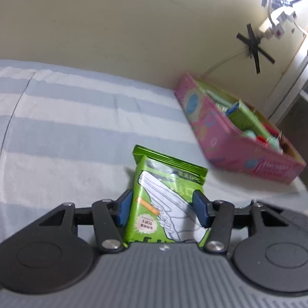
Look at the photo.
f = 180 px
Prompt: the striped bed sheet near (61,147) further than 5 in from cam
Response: yes

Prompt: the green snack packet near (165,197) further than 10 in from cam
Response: no

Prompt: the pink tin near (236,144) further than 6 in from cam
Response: yes

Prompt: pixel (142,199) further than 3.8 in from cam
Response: yes

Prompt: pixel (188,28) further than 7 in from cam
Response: yes

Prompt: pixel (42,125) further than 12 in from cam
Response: no

